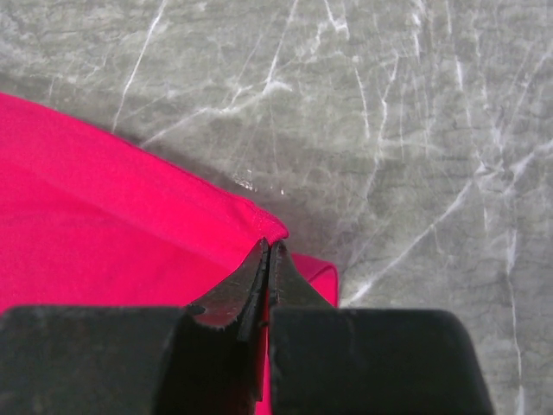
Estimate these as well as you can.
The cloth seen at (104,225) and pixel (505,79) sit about 33 centimeters from each other.
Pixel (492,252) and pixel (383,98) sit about 14 centimeters from each other.
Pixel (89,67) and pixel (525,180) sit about 37 centimeters from each other.
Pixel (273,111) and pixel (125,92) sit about 14 centimeters from each other.
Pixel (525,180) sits 24 centimeters from the camera.
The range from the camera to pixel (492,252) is 24 centimeters.
